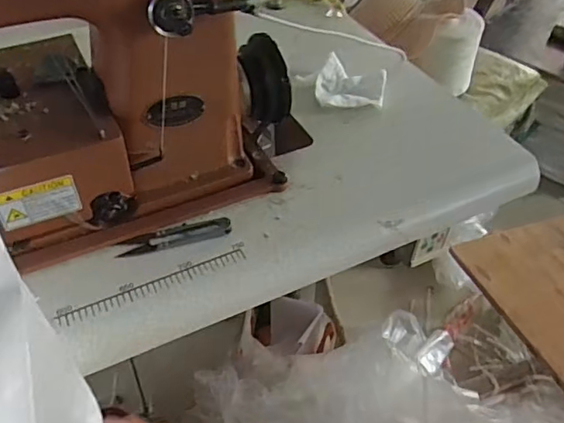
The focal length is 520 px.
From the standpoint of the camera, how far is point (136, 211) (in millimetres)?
481

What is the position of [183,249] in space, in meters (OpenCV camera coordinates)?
(-0.088, 0.034, 0.461)

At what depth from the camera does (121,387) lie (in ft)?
3.590

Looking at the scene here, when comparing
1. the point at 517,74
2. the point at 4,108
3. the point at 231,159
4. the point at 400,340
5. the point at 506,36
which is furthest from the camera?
the point at 506,36

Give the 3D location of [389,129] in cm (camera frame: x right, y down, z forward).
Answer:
(11.9, -9.1, 58.4)

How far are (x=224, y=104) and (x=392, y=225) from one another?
0.196 metres

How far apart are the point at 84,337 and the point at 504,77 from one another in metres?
1.147

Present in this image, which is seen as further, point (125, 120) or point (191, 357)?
point (191, 357)

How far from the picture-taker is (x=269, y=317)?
1052mm

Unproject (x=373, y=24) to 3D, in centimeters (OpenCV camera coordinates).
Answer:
(18.5, -38.2, 106.9)

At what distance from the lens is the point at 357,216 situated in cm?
50.6

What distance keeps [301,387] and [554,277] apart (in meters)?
0.404

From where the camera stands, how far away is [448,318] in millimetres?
1292

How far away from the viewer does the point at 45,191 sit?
41.8cm

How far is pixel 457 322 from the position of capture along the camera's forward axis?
127.3 cm

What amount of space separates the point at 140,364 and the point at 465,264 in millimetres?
669

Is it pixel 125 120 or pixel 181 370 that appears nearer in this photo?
pixel 125 120

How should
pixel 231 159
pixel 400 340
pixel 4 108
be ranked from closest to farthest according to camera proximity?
pixel 4 108 → pixel 231 159 → pixel 400 340

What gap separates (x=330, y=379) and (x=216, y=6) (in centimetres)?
59.9

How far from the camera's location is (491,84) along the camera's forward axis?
47.48 inches

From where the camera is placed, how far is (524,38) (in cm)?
168.5

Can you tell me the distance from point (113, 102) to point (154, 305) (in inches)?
6.82

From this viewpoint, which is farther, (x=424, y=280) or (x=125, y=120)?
(x=424, y=280)
